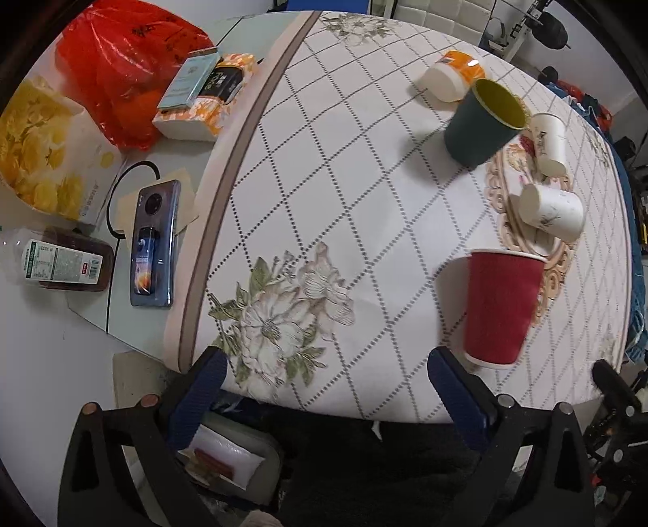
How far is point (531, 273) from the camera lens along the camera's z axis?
0.16 m

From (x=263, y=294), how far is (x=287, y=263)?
4.0cm

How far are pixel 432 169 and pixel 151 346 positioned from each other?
410 mm

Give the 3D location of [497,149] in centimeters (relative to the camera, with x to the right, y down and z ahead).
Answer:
(18.9, -13.9, 20.0)

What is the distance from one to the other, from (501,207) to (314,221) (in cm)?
23.7

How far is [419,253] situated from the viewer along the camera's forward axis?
0.815ft

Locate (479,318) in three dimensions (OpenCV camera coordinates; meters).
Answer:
(0.143, 0.040, 0.198)

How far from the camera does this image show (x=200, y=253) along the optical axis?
0.25 meters

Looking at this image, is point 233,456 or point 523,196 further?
point 233,456

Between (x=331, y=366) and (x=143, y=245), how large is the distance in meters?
0.26

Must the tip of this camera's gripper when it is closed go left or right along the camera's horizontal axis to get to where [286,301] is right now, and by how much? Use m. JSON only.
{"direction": "left", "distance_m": 0.039}

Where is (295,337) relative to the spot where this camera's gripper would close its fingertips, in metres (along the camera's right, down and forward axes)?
(-0.030, 0.028, 0.114)

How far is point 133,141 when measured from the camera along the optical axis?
0.24 metres

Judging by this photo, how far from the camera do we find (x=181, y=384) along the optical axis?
75mm

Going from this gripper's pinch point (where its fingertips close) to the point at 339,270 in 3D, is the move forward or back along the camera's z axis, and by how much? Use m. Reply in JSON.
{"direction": "forward", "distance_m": 0.118}

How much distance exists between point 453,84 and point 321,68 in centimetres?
18.8

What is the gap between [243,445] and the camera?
19.49 inches

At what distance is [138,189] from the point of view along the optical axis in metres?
0.27

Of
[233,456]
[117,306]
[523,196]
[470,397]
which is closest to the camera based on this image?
[470,397]

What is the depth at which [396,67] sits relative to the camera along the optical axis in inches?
10.65

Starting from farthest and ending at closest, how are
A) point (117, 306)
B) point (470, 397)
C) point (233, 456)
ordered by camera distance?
point (233, 456), point (117, 306), point (470, 397)

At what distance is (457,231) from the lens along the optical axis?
24.9 cm

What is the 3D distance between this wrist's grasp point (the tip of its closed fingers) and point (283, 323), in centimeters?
12.4

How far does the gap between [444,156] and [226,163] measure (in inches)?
10.51

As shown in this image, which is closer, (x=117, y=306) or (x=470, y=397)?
(x=470, y=397)

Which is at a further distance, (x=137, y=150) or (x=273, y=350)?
(x=137, y=150)

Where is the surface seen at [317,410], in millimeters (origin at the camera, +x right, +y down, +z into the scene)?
(-9, 144, 237)
